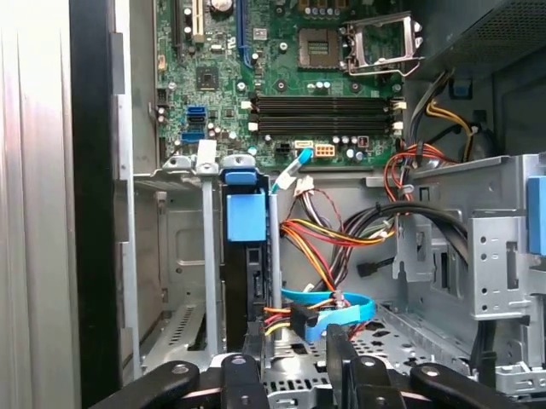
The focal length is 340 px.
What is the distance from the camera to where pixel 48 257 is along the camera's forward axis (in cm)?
32.8

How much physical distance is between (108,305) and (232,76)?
0.242 meters

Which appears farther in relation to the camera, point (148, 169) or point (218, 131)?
point (218, 131)

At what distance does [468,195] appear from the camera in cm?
24.8

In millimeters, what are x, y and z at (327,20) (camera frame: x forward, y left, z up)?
(333, -54, 188)

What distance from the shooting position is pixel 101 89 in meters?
0.164

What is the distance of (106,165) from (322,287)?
0.610ft

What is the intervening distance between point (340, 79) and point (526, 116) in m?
0.182

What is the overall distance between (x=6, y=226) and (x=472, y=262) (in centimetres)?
39.8

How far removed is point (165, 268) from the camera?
333 mm

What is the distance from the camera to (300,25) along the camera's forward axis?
33.2cm

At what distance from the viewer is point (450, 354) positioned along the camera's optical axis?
0.735 ft

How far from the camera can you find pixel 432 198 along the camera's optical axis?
12.46 inches

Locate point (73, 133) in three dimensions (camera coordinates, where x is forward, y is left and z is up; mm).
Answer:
(163, 97, 37)

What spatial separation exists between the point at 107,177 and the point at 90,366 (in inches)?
3.68

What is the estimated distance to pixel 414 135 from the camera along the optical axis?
332 mm

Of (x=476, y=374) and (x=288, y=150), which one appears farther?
(x=288, y=150)

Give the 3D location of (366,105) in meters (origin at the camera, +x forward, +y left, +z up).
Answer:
(0.332, -0.092, 0.103)

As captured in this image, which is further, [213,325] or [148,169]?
[148,169]

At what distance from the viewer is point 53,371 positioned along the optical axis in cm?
32.9

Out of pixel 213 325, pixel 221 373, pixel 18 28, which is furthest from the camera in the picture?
pixel 18 28

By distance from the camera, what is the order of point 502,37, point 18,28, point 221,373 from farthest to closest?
point 18,28
point 502,37
point 221,373

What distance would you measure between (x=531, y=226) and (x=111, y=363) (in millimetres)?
242
